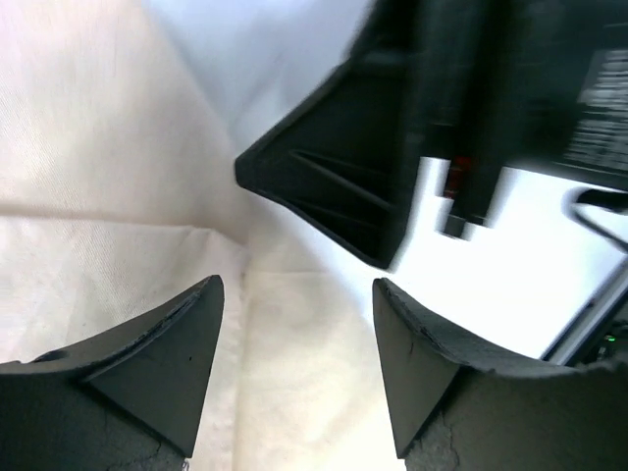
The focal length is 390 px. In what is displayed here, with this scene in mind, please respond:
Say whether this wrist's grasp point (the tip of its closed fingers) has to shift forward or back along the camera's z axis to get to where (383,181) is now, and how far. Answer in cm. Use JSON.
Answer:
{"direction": "back", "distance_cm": 2.0}

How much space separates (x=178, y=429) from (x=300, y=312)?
139mm

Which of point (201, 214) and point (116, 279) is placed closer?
point (116, 279)

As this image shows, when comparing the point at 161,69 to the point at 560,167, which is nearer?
the point at 560,167

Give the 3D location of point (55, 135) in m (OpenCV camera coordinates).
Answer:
(-0.119, -0.048, 0.177)

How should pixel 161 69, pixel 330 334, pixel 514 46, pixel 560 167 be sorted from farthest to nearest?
pixel 330 334, pixel 161 69, pixel 560 167, pixel 514 46

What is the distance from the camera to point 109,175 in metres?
0.19

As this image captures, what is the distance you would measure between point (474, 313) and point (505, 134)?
0.28 meters

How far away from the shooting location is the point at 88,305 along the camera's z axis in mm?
178

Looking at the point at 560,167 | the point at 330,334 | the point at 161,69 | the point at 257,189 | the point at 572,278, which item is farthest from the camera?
the point at 572,278

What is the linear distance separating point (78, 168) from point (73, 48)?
5.7 centimetres

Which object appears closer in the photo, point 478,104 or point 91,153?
point 478,104

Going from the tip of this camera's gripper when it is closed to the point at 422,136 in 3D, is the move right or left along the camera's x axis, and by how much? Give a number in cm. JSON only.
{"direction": "right", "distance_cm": 3.5}

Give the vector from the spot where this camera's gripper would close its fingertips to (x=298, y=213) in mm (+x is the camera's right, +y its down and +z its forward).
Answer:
(0, -28, 6)

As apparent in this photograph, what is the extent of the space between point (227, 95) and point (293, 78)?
4.3 centimetres

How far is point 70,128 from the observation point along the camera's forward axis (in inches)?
7.13

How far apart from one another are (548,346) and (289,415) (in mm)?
336

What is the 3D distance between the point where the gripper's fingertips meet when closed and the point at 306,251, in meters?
0.09

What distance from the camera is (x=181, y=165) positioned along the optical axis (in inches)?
8.40

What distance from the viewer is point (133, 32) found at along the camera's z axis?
0.637 feet

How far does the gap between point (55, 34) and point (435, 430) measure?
0.720 ft

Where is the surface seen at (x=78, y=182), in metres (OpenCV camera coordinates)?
(-0.111, -0.028, 0.182)

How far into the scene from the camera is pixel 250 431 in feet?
0.74

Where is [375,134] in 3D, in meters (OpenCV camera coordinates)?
(0.020, -0.033, 0.122)

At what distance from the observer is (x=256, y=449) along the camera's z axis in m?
0.23

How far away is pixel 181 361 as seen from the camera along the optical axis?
0.10m

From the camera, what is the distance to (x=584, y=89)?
4.14 inches
